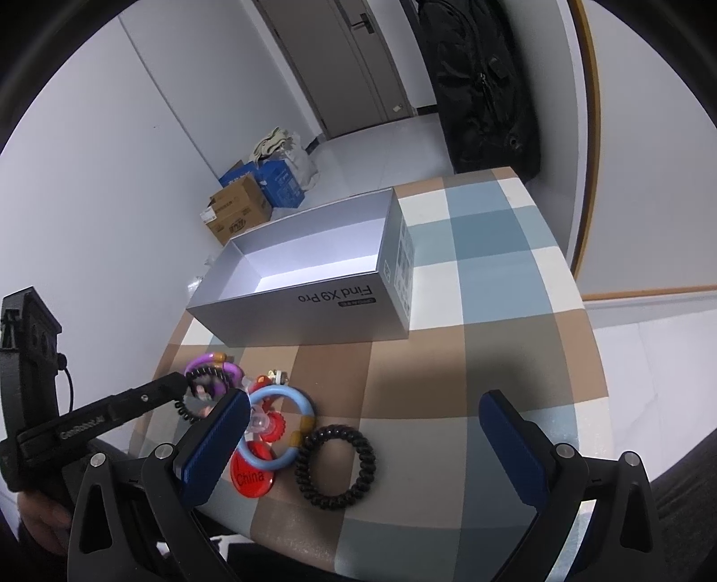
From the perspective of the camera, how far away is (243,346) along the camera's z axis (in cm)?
24.0

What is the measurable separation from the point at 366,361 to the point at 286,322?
0.06 meters

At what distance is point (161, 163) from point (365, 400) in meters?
1.33

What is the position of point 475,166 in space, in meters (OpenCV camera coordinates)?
(0.197, -0.261, 0.421)

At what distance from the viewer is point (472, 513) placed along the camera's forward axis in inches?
4.02

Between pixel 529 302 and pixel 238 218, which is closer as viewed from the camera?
pixel 529 302

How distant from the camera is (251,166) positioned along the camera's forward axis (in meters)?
1.12

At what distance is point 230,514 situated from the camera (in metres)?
0.14

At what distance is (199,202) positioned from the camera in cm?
107.5

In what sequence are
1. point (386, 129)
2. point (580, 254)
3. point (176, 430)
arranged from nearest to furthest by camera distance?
point (176, 430)
point (580, 254)
point (386, 129)

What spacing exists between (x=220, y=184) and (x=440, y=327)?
146.6 centimetres

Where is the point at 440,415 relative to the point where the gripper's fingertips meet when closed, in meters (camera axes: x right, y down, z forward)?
(0.041, 0.022, 0.014)

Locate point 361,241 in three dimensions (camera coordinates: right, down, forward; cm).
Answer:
(-0.4, -6.2, 24.2)

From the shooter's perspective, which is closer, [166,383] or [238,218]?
[166,383]

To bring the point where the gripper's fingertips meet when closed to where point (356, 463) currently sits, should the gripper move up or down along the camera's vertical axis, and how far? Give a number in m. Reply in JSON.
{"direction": "down", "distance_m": 0.051}

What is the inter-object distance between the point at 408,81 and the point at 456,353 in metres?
2.47

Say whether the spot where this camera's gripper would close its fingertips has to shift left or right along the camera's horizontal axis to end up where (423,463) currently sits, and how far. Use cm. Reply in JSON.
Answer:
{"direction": "right", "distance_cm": 3.0}

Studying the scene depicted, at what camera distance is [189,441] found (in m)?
0.07

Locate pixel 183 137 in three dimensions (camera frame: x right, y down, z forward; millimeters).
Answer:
(-889, -850, 927)

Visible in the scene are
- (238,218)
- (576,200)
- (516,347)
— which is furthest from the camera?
(238,218)

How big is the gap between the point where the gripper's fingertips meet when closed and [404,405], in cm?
3.9

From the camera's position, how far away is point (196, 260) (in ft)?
3.52

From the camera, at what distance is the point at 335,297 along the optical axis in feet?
0.53

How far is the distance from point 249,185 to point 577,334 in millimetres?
1237

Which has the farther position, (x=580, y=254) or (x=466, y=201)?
(x=580, y=254)

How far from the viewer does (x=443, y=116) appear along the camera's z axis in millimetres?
392

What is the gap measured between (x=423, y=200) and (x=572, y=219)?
24.4cm
